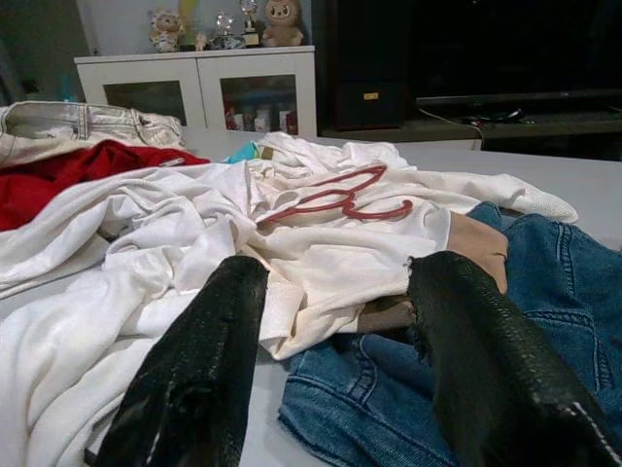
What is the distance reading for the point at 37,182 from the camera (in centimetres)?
53.8

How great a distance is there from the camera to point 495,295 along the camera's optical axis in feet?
0.25

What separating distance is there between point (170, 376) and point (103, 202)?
1.235 feet

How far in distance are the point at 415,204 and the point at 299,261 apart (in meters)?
0.12

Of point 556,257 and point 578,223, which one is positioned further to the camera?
point 578,223

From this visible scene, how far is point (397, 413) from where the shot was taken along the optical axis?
0.685 feet

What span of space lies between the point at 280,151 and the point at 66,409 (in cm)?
45.8

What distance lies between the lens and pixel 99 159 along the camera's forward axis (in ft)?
1.74

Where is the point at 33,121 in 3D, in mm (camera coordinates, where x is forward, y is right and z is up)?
(592, -424, 167)

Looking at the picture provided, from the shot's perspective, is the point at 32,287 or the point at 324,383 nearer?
the point at 324,383

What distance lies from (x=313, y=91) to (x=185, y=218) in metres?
1.09

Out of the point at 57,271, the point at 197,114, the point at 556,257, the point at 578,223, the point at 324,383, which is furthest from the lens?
the point at 197,114

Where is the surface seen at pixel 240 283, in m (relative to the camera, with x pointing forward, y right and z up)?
(0.085, -0.015, -0.012)

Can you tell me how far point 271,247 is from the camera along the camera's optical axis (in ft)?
1.23

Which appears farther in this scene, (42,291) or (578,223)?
(578,223)

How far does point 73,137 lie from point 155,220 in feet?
1.14

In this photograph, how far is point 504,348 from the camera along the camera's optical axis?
63 mm

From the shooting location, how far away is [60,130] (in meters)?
0.61

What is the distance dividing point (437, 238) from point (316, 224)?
0.14 m

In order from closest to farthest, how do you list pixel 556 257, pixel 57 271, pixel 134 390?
pixel 134 390, pixel 556 257, pixel 57 271

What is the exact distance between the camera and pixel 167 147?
2.287ft

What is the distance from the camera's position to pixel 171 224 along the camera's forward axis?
369mm

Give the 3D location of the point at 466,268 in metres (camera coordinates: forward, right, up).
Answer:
(0.087, 0.035, -0.008)
